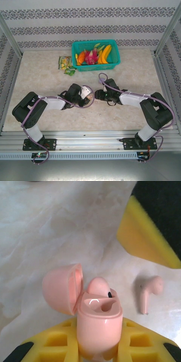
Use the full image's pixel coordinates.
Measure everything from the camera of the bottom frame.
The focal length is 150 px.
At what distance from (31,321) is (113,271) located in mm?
79

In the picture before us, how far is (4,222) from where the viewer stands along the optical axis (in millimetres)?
148

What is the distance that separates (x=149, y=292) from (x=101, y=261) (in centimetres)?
5.0

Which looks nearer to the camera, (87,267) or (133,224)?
(133,224)

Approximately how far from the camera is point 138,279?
0.13 metres

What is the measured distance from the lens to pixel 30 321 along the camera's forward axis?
116 mm

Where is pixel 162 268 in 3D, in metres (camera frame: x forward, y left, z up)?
(0.134, -0.067, 0.003)

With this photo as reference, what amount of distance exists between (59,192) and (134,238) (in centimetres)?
13.0

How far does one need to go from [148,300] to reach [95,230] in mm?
83

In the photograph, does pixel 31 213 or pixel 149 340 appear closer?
pixel 149 340

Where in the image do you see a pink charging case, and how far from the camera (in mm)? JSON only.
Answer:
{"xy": [99, 326], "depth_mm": 57}

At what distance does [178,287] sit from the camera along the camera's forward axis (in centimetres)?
12.7

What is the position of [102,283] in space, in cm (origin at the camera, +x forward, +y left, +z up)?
(8.6, -0.7, -0.7)

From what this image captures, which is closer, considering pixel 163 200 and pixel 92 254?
pixel 163 200

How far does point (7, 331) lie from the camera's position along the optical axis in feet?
0.37

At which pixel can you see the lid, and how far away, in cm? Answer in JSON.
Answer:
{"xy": [60, 288], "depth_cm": 6.2}

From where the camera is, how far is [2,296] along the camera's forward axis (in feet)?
0.40

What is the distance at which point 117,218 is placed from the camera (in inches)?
6.03

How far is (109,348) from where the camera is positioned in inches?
2.35
